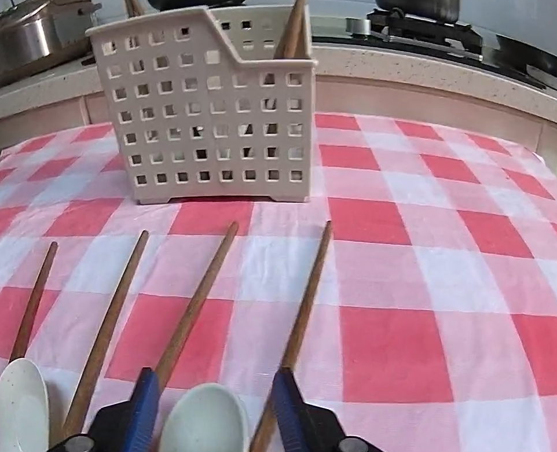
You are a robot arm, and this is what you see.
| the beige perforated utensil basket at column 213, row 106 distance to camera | 23.3 cm |
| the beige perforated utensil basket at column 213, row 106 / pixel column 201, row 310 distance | 13.7 cm |
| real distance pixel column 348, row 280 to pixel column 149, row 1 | 71.8 cm |
